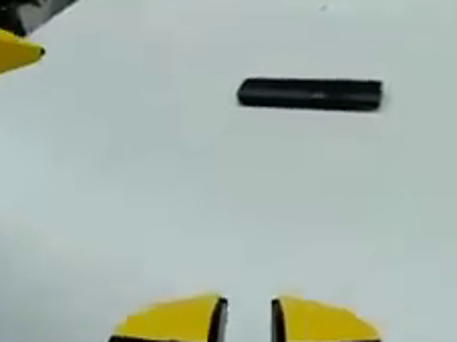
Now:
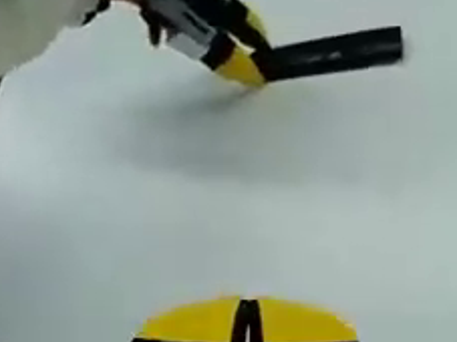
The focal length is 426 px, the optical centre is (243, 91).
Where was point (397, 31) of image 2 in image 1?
[378, 84]
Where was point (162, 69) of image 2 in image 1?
[146, 90]
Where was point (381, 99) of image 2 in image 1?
[357, 143]
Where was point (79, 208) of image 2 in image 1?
[51, 206]
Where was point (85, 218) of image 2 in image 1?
[57, 216]
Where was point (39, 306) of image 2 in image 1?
out of view
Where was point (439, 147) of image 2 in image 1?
[407, 189]
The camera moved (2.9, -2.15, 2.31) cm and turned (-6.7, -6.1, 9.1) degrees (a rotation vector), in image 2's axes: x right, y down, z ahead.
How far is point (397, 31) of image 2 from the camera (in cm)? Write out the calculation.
In image 1: (378, 84)
Lens distortion: too large to triangulate
Estimated depth: about 34.4 cm
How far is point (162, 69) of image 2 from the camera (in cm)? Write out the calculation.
In image 1: (146, 90)
Lens distortion: small
With the camera's turn undone = (146, 90) rotated by (6.7, 6.1, -9.1) degrees = (189, 52)
Shift in x = 189 - 162 = 27 px
Pixels from centre = 189 - 243 = -54 px
Depth = (focal length * move right - pixels from centre * move ahead) / shift = (426 * 2.9 - (-54) * 2.31) / 27 = (1235.4 - (-124.74)) / 27 = 1360.14 / 27 = 50.4 cm
